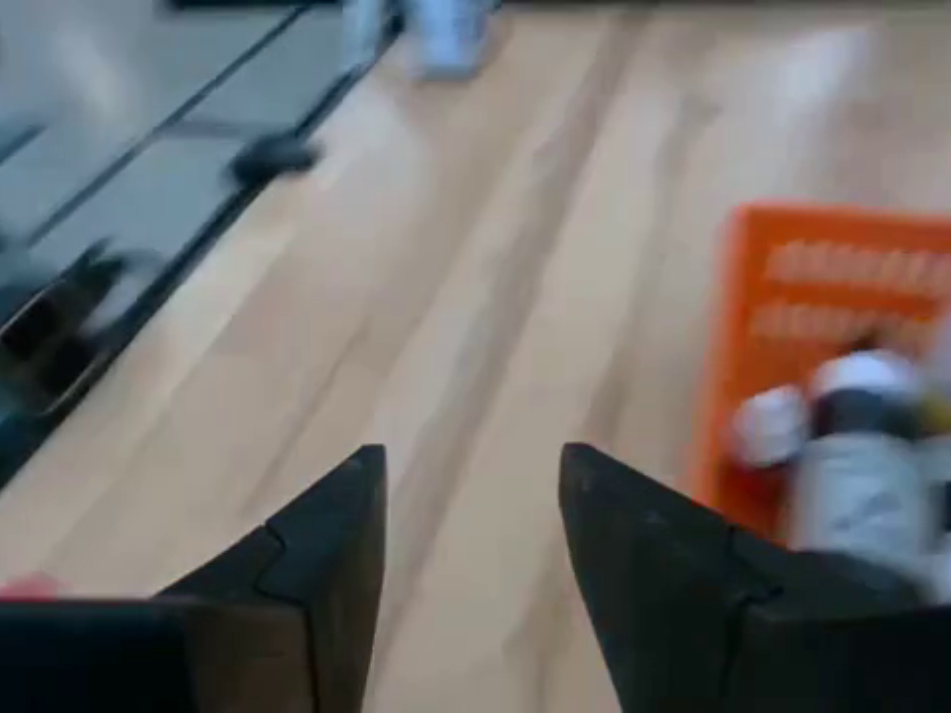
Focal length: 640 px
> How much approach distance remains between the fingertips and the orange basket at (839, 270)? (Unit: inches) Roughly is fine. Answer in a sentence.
In the pointing direction, the distance still to close between the jaws and the orange basket at (839, 270) is 5 inches.
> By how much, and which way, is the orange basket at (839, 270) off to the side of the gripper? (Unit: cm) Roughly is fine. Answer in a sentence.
Compared with the fingertips, the orange basket at (839, 270) sits off to the side by 14 centimetres to the right.
